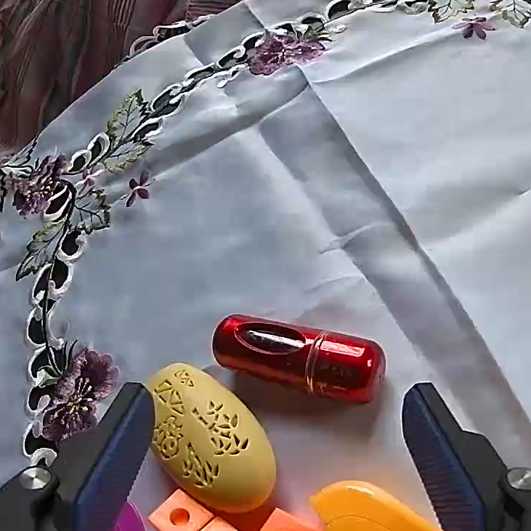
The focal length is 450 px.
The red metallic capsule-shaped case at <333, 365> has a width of 2.4 centimetres.
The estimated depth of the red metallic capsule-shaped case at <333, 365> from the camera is 16.3 centimetres.
